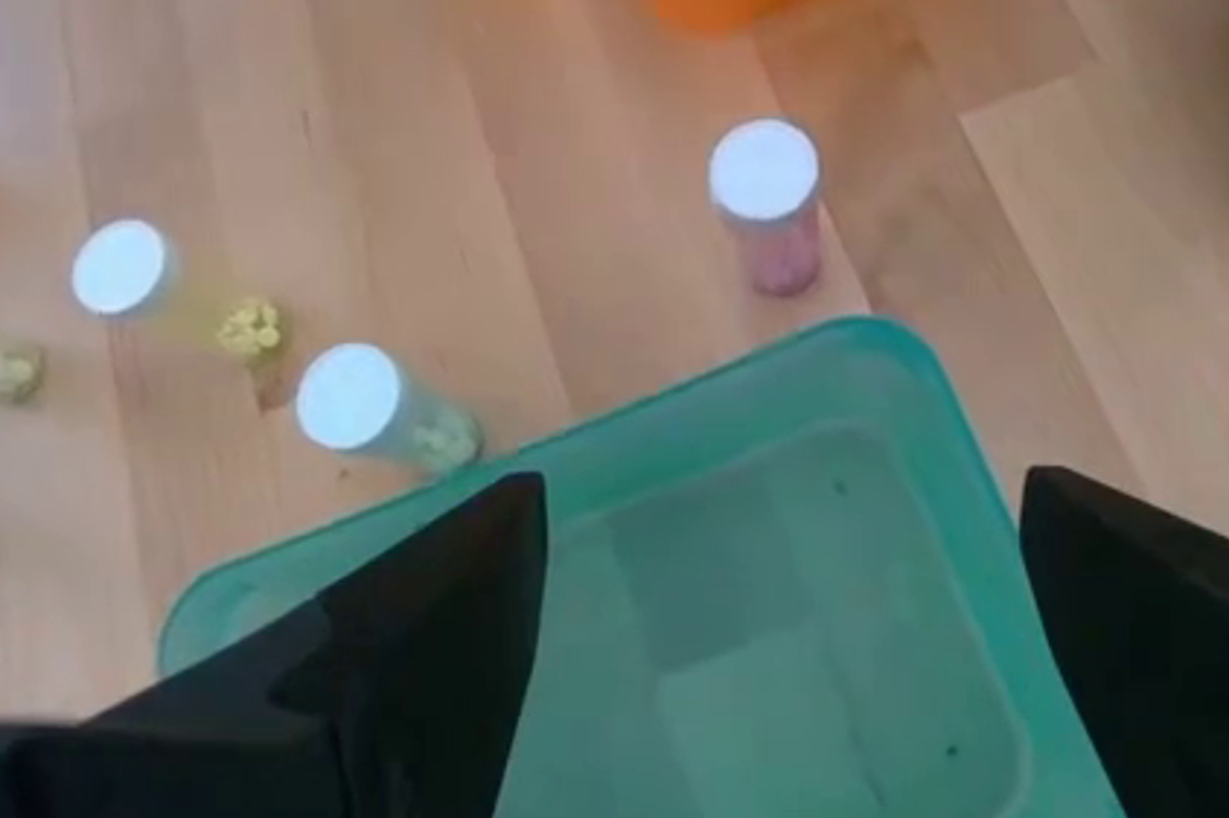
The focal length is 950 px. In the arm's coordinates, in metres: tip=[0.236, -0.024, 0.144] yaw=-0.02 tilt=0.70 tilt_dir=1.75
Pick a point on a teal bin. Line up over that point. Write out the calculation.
Teal bin: pixel (790, 647)
Going straight down, the gripper lands at: (838, 605)
Offset right in the image ≈ -0.014 m
Offset up in the image ≈ -0.011 m
Image right, in the arm's axes = (cos(yaw), sin(yaw)) = (cos(-0.02), sin(-0.02)) = (1.000, -0.020)
Image up, in the arm's axes = (-sin(yaw), cos(yaw)) = (0.020, 1.000)
Move = offset right × image right + offset up × image up = -0.014 × (1.000, -0.020) + (-0.011) × (0.020, 1.000) = (-0.014, -0.011) m
New position = tip + move = (0.236, -0.024) + (-0.014, -0.011) = (0.222, -0.035) m
Length of the move = √((-0.014)² + (-0.011)²) = 0.018 m
Lined up before the move (within 0.02 m)? 0.018 < 0.02, so yes
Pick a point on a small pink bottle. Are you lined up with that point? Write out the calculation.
Small pink bottle: pixel (767, 199)
Going straight down, the gripper lands at: (838, 605)
Offset right in the image ≈ -0.012 m
Offset up in the image ≈ 0.090 m
Image right, in the arm's axes = (cos(yaw), sin(yaw)) = (cos(-0.02), sin(-0.02)) = (1.000, -0.020)
Image up, in the arm's axes = (-sin(yaw), cos(yaw)) = (0.020, 1.000)
Move = offset right × image right + offset up × image up = -0.012 × (1.000, -0.020) + 0.090 × (0.020, 1.000) = (-0.010, 0.090) m
New position = tip + move = (0.236, -0.024) + (-0.010, 0.090) = (0.226, 0.066) m
Length of the move = √((-0.010)² + 0.090²) = 0.091 m
Lined up (within 0.02 m)? 0.091 ≥ 0.02, so no
